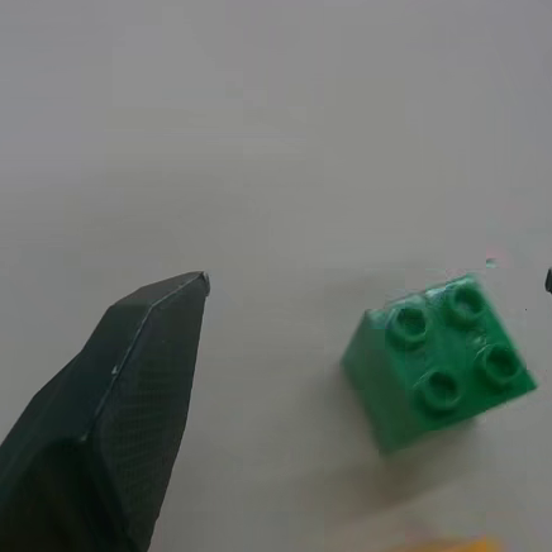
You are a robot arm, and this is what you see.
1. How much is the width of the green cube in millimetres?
40
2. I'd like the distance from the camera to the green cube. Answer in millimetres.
111
